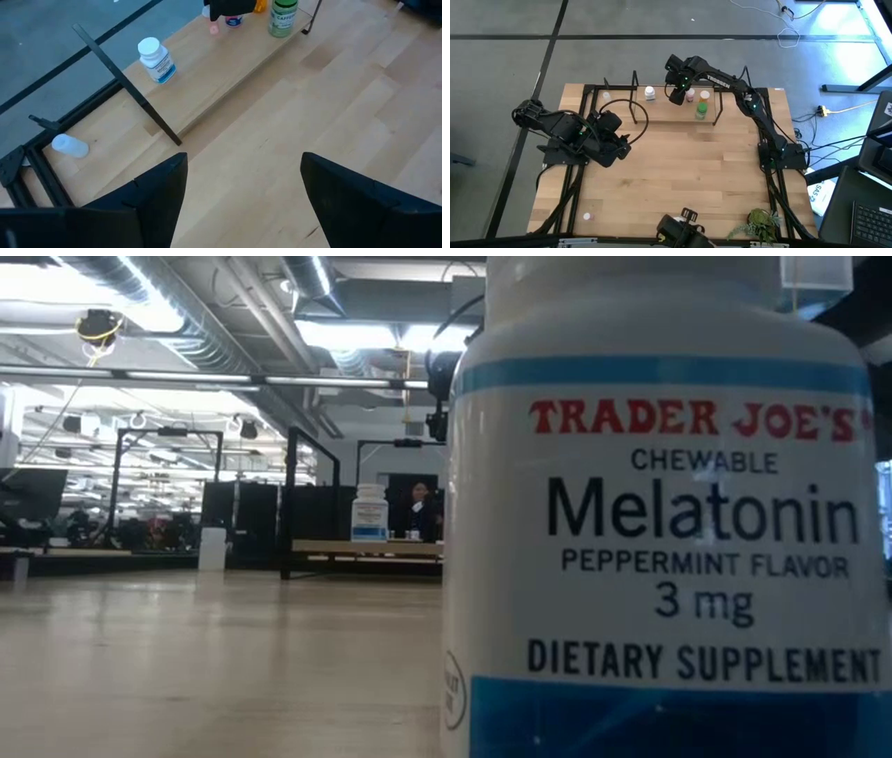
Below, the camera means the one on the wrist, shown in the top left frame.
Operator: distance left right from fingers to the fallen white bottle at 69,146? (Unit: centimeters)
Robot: 29.7 centimeters left
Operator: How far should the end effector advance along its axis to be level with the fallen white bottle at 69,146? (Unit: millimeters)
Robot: approx. 278 millimeters
